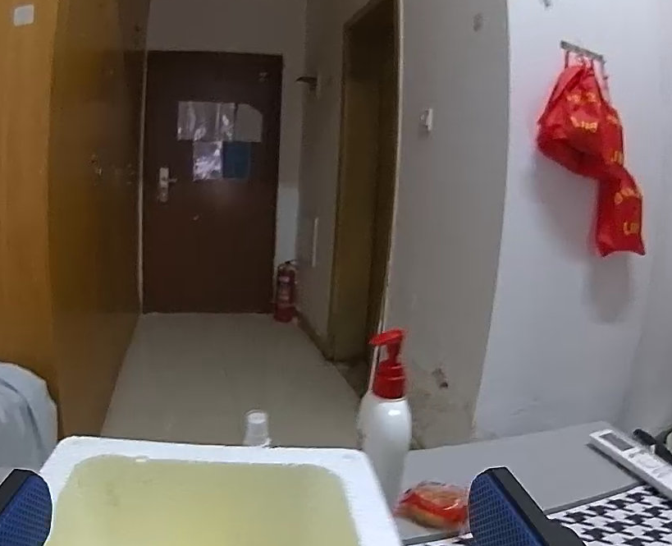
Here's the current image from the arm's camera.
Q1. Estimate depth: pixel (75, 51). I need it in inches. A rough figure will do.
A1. about 52 in

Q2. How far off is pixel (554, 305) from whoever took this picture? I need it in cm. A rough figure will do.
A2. about 153 cm

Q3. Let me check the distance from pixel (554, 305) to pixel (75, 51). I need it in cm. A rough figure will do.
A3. about 170 cm

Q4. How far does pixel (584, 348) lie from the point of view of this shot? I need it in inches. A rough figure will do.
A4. about 63 in

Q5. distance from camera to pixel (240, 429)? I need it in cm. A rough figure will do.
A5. about 209 cm

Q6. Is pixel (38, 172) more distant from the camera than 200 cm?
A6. no

